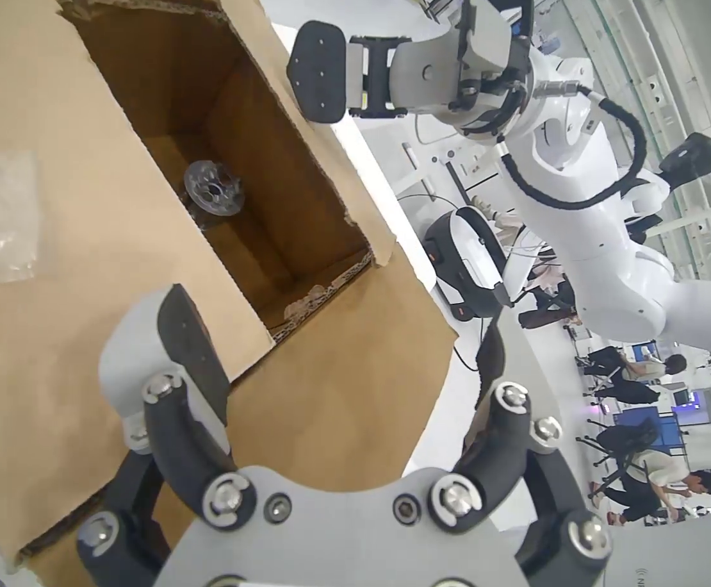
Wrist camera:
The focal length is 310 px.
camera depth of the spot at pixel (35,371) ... 100 millimetres
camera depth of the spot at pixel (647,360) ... 4221 millimetres
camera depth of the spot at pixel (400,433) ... 210 millimetres
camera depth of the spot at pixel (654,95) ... 4809 millimetres
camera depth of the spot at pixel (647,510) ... 3103 millimetres
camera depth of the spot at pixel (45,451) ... 96 millimetres
